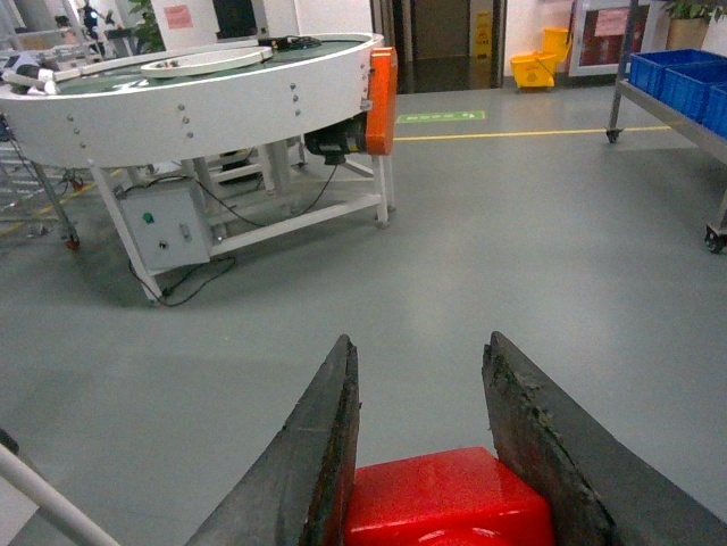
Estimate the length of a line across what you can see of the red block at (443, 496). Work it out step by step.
Real size: about 3.1 cm
Opposite edges: (352, 496), (541, 496)
Size in pixels = 541 - 352 = 189 px
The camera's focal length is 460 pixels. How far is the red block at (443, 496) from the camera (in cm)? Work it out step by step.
Distance = focal length * real size / size in pixels = 460 * 3.1 / 189 = 7.5 cm
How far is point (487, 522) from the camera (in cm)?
7.0
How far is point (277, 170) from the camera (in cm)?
239.1
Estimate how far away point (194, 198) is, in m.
1.783
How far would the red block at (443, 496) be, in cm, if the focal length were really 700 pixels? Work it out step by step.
Distance = focal length * real size / size in pixels = 700 * 3.1 / 189 = 11.5 cm
